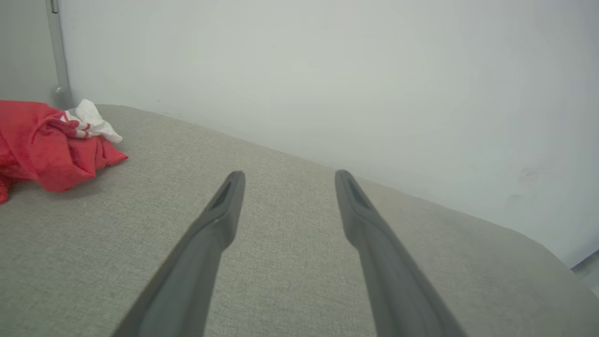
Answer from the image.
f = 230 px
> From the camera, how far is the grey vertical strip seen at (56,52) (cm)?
Around 56.8 cm.
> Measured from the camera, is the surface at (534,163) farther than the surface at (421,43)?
yep
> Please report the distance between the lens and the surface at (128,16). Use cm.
Close to 53.8 cm.
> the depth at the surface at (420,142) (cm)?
The depth is 63.9 cm.
